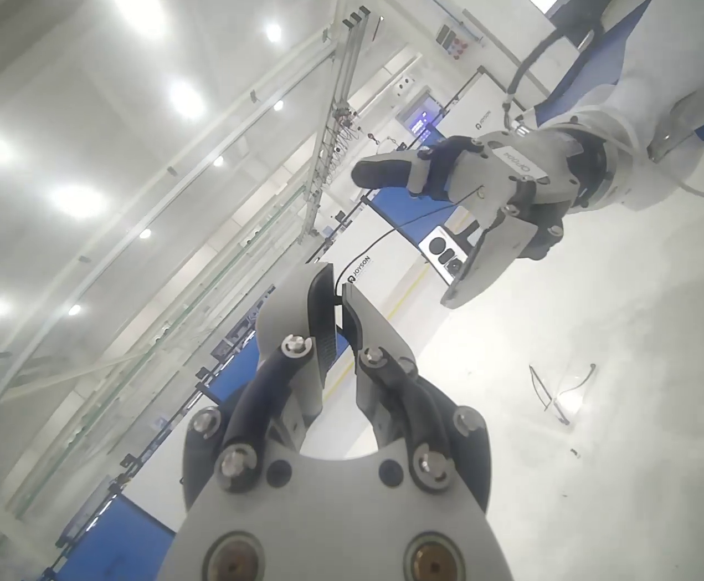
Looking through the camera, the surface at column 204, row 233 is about 4.95m away.
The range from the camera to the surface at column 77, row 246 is 3.36m.
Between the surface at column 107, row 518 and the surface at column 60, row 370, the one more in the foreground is the surface at column 107, row 518.
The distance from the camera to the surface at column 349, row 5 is 3.88m.
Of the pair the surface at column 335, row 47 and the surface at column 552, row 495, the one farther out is the surface at column 335, row 47.
